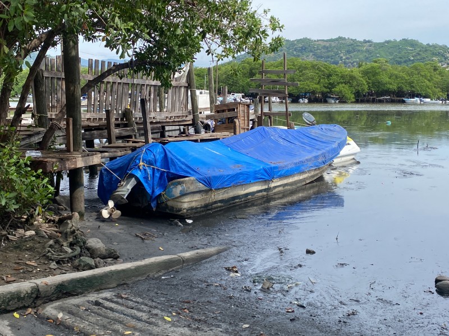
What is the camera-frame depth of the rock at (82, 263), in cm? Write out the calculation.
Opposite edges: (72, 265), (94, 262)
Physical size across the line of sight ~ 29.3 cm
Size in pixels = sqrt((94 - 72)**2 + (265 - 262)**2) = 22 px
Focal length ~ 510 px
Depth = focal length * physical size / size in pixels = 510 * 29.3 / 22 = 679.2 cm
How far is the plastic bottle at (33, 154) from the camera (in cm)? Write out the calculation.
Opposite edges: (25, 154), (41, 154)
Physical size across the line of sight ~ 28.5 cm
Size in pixels = 41 - 25 = 16 px
Depth = focal length * physical size / size in pixels = 510 * 28.5 / 16 = 908.4 cm
